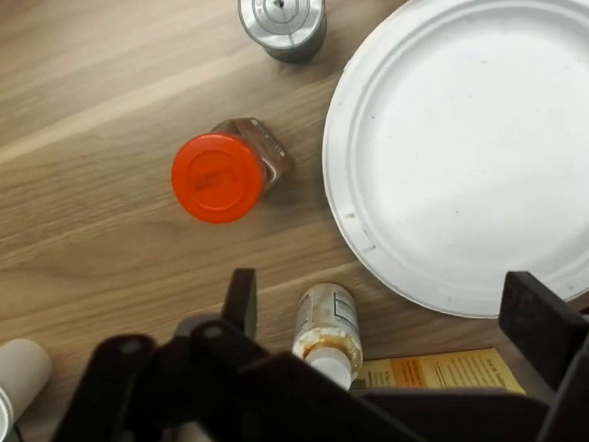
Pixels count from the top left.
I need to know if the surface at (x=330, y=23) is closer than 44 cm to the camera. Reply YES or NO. YES
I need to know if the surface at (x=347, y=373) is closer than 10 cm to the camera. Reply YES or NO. NO
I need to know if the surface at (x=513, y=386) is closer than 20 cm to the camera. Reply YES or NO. NO
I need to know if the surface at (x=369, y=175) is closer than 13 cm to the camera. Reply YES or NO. NO
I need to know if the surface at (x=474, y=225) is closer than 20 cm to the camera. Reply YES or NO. NO
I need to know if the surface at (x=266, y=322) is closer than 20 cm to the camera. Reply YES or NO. NO
